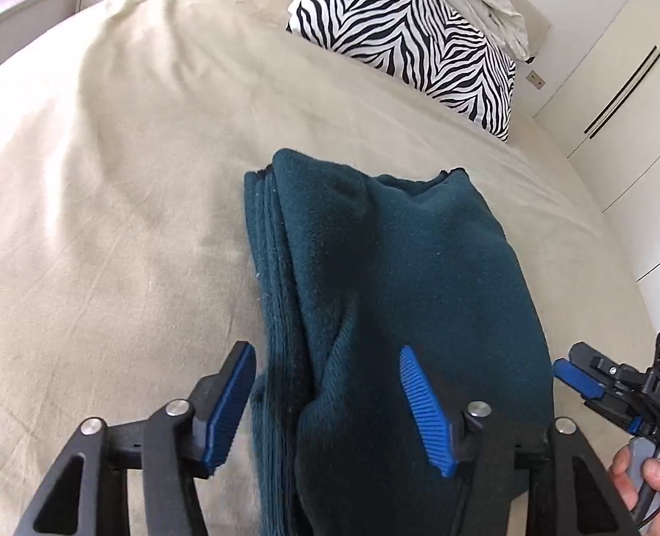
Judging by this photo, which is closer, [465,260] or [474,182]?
[465,260]

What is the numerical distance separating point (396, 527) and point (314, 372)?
8.9 centimetres

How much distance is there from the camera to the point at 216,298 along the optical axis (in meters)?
0.161

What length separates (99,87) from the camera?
0.203 m

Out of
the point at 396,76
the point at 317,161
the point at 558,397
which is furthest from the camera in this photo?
the point at 396,76

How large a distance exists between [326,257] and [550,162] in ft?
3.201

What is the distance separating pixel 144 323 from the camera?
136 millimetres

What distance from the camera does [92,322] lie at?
4.85 inches

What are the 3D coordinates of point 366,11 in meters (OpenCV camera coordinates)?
(0.072, -0.496, 0.456)

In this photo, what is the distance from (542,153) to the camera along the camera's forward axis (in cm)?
78.4

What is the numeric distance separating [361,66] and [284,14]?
251 mm

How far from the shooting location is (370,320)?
0.160 metres

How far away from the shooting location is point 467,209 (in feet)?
0.834

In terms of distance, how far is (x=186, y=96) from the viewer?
243 millimetres

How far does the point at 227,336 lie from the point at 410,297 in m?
0.106

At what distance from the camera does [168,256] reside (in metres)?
0.161

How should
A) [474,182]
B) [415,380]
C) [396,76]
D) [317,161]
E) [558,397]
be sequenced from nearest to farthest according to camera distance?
[415,380] < [317,161] < [558,397] < [474,182] < [396,76]

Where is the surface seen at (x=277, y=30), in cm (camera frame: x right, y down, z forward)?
(-9.2, -41.8, 43.3)

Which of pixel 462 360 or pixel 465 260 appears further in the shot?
pixel 465 260

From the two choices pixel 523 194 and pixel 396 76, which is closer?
pixel 523 194

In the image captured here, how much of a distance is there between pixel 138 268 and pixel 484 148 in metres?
0.578

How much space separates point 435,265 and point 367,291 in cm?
6.1

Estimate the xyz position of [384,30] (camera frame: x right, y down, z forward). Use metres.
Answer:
(0.109, -0.465, 0.481)
